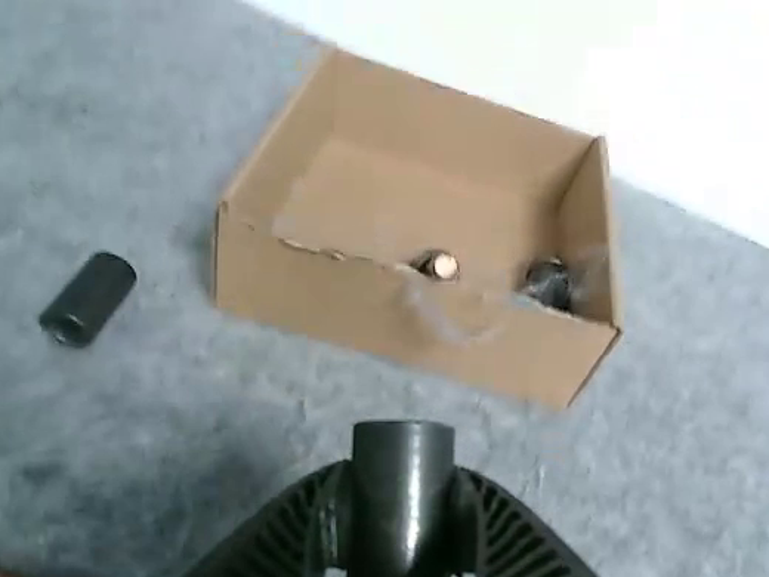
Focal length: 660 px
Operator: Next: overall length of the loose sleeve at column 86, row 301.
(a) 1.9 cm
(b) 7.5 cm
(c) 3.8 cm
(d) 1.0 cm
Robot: c
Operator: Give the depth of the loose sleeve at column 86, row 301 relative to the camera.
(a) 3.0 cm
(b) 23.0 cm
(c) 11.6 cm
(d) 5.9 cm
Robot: b
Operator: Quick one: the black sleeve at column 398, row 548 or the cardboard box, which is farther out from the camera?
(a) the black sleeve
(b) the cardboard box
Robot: b
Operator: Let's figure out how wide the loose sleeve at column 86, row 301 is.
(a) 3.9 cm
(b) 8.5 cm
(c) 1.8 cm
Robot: c
